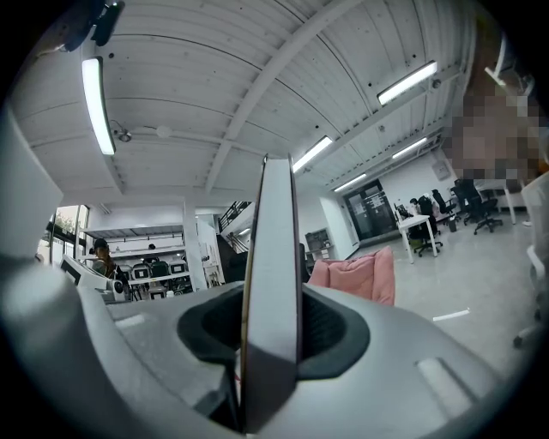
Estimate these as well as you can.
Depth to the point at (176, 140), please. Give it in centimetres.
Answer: Approximately 151.4 centimetres
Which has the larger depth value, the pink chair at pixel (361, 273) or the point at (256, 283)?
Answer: The pink chair at pixel (361, 273)
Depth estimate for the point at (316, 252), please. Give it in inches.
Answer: Approximately 157.8 inches
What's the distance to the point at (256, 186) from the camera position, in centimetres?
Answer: Approximately 367.1 centimetres
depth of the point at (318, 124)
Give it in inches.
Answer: Approximately 79.0 inches
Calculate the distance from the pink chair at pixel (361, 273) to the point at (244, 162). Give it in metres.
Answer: Approximately 2.729 metres
